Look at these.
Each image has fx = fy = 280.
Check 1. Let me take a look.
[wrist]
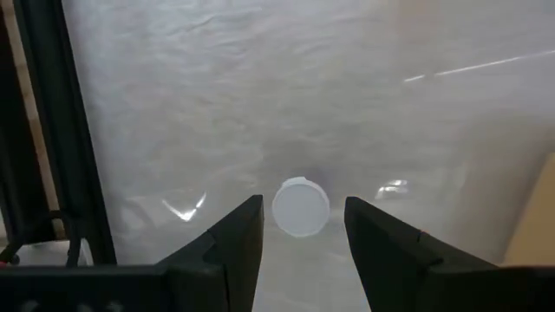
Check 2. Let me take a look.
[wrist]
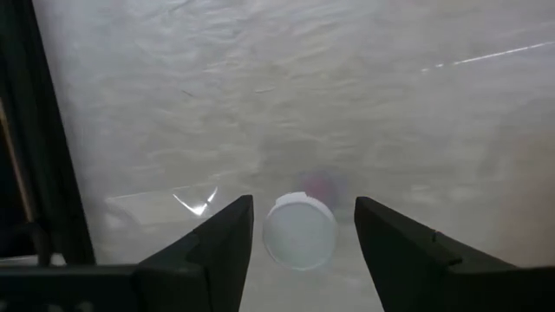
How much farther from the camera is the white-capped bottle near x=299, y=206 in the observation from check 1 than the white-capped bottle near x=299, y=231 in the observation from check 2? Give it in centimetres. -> 3.0 centimetres
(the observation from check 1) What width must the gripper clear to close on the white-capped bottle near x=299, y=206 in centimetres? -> 2.8 centimetres
